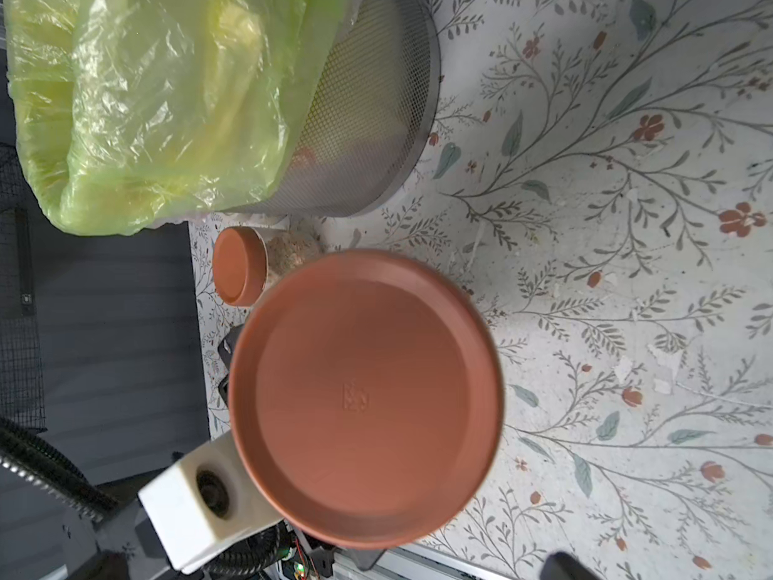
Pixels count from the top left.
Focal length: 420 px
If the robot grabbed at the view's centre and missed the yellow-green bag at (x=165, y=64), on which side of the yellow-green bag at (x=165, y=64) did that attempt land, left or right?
Right.

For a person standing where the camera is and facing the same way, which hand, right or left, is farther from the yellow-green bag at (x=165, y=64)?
Right.

